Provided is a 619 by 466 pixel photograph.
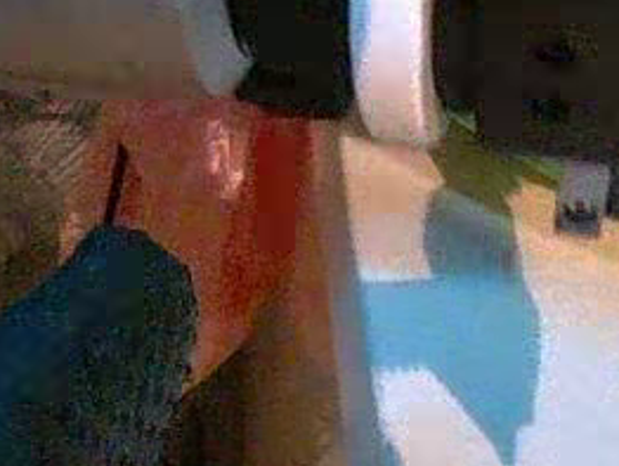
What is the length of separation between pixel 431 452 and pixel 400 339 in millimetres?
27

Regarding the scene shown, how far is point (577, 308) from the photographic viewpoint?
0.197 metres

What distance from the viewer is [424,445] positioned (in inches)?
6.70

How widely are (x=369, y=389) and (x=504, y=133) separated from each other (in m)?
0.062

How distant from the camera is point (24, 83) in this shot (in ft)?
0.560

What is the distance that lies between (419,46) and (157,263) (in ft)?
0.176

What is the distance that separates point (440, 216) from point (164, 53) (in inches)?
3.41

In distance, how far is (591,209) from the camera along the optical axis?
0.151m

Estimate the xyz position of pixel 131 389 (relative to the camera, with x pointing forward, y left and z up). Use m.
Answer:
(0.087, 0.015, -0.014)

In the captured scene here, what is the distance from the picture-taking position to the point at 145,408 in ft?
0.293

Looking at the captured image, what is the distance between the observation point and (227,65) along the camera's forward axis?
15.4cm

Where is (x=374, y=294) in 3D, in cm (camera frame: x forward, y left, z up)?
(19.7, -1.4, -1.3)

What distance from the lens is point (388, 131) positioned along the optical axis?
0.479ft

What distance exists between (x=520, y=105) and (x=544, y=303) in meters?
0.072

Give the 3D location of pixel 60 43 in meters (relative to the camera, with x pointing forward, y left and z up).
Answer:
(0.156, 0.039, 0.030)

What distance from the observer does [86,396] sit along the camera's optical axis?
0.078 metres

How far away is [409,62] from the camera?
0.437 ft
